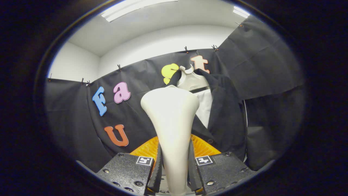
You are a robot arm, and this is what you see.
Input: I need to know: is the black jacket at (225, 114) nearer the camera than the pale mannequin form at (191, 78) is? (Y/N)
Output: Y.
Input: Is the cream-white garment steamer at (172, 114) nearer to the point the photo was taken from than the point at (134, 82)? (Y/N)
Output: Y.
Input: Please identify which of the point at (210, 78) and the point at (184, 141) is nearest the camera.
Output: point at (184, 141)
